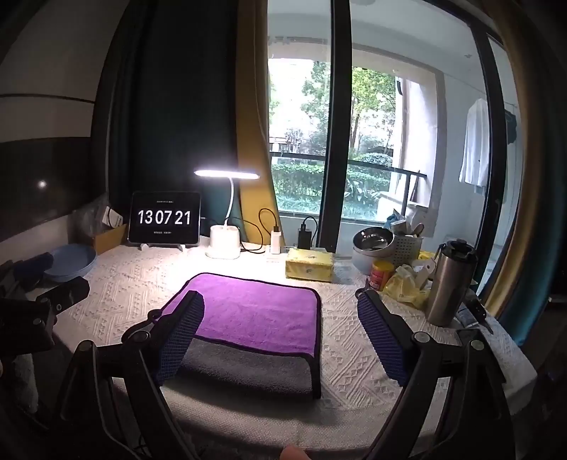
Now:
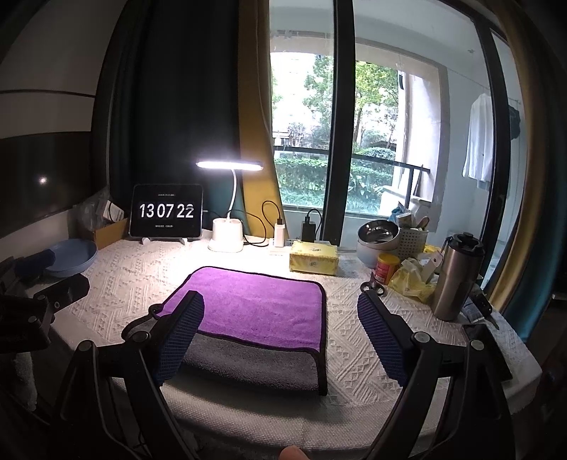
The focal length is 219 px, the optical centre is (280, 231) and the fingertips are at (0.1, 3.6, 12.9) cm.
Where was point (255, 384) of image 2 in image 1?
[251, 388]
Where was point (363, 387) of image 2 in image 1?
[356, 391]
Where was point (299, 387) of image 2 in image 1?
[294, 391]
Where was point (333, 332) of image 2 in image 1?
[328, 338]
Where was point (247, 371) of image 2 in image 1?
[244, 375]
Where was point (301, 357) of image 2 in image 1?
[296, 362]
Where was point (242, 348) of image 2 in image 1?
[239, 352]
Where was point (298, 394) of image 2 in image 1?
[293, 397]
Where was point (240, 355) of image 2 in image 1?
[237, 360]
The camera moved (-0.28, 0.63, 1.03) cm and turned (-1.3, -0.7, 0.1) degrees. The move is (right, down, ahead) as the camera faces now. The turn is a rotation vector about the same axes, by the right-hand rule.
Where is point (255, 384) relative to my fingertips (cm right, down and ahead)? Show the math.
Same point in image 1: (251, 388)
Lens distortion: too large to triangulate
Depth: about 21.3 cm
Right of the camera: about -3.0 cm
Down from the camera: about 18.3 cm
From the fingertips = (right, down, depth) - fingertips = (-3.0, 18.3, 21.3) - (0.1, 3.6, 12.9) = (-3.1, 14.7, 8.4) cm
Is that point where the fingertips would close? no
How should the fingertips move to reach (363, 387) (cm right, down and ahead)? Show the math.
Same point in image 1: (356, 391)
Lens distortion: too large to triangulate
Depth: about 22.2 cm
Right of the camera: about 11.0 cm
Down from the camera: about 21.0 cm
From the fingertips = (right, down, depth) - fingertips = (11.0, 21.0, 22.2) - (0.1, 3.6, 12.9) = (10.9, 17.4, 9.3) cm
Is that point where the fingertips would close? no
